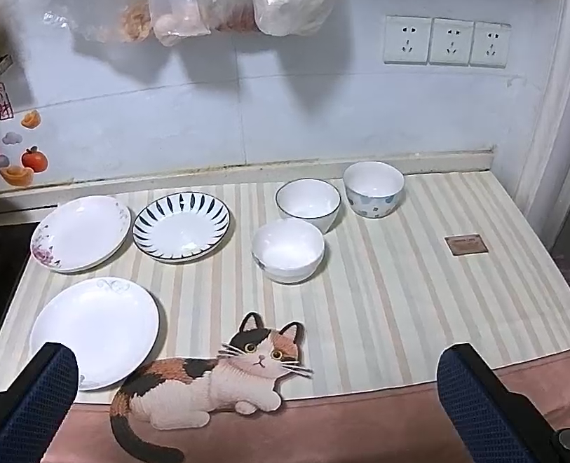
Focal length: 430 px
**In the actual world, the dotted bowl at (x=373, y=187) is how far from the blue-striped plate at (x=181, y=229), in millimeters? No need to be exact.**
358mm

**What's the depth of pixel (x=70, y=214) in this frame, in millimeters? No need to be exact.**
803mm

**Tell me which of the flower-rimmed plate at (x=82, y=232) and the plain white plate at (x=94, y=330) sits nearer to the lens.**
the plain white plate

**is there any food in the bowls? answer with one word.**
no

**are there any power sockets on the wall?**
yes, there are sockets at the upper right of the wall.

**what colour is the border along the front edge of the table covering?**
reddish brown

